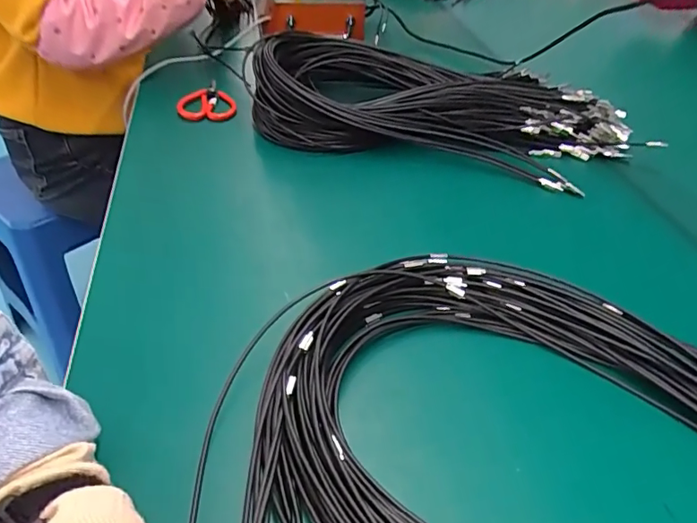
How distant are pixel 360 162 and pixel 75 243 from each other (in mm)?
803

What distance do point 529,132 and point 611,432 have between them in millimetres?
422

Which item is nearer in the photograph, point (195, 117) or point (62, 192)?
point (195, 117)

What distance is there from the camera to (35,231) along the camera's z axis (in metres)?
1.136

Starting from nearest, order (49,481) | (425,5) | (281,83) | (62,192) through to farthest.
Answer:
(49,481) < (281,83) < (62,192) < (425,5)

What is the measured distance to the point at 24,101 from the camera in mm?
814

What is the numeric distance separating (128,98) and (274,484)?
72.7 cm

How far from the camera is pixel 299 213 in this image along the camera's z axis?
84.7cm

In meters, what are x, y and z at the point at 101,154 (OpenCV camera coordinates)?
(-0.427, -0.185, 0.885)

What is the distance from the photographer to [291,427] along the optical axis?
349 millimetres

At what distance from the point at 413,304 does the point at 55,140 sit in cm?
72.2

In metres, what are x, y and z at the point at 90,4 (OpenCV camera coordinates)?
(-0.342, -0.339, 0.675)

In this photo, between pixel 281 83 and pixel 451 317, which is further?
pixel 281 83

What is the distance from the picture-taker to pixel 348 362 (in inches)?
16.20

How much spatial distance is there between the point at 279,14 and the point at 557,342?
0.775 metres

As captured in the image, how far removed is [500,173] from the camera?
0.673 metres

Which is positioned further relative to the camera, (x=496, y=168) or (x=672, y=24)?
(x=672, y=24)

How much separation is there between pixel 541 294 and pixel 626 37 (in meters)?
1.106

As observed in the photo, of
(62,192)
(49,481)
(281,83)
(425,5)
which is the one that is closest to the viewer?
(49,481)

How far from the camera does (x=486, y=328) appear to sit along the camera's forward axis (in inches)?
17.89

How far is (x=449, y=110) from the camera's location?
67.3cm

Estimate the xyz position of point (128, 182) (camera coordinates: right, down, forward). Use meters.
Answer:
(-0.429, -0.155, 0.996)

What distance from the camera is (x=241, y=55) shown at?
31.87 inches
